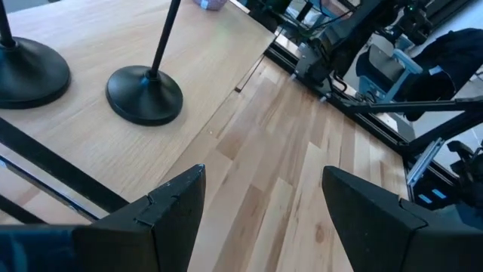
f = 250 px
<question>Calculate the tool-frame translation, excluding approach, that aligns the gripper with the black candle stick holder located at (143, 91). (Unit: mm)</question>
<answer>left: 98 millimetres, up: 21 millimetres</answer>
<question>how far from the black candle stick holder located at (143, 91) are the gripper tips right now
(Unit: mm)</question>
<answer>156 millimetres</answer>
